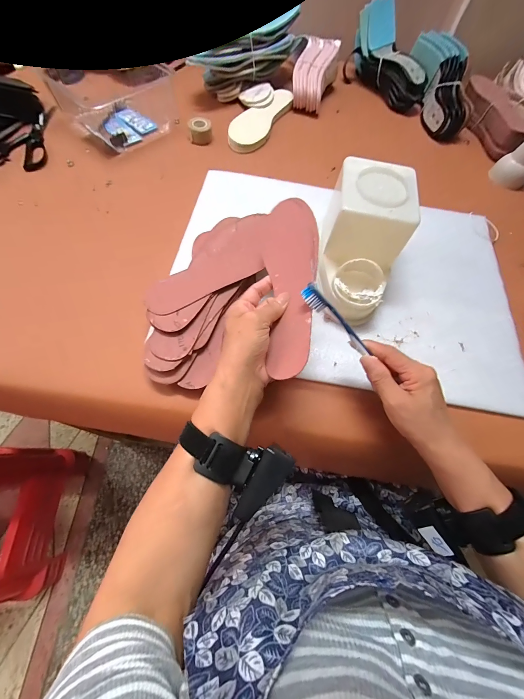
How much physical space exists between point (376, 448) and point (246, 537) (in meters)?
0.197

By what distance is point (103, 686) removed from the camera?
0.146 meters

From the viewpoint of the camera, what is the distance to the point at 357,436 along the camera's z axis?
35.0 centimetres

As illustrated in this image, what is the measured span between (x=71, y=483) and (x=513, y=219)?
4.683 ft

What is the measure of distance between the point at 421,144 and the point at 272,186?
465mm

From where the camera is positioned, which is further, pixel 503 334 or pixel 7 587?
pixel 7 587

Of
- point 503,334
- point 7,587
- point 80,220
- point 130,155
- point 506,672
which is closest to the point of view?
point 506,672

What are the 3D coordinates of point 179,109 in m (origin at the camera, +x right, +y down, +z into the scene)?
(-0.176, -0.513, 0.596)

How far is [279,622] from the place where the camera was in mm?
168

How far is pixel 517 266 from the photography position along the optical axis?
0.481 metres

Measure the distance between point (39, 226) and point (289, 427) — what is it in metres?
0.506

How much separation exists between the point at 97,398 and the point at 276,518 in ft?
0.903

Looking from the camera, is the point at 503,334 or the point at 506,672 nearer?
the point at 506,672

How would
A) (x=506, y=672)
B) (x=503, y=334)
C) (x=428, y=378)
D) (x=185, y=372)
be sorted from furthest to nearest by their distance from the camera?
(x=503, y=334) → (x=185, y=372) → (x=428, y=378) → (x=506, y=672)

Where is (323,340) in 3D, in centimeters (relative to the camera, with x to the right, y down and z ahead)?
(8.4, -1.2, 38.4)

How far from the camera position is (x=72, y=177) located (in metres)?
0.499

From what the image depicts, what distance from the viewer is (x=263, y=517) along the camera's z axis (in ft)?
1.185

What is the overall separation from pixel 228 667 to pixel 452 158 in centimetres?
89.8

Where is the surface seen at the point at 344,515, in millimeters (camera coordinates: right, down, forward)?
(86, 174, 291)

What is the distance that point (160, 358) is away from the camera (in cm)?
32.3

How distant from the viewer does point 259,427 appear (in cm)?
34.7

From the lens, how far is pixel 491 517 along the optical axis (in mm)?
251

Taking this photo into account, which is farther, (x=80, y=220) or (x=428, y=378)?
(x=80, y=220)
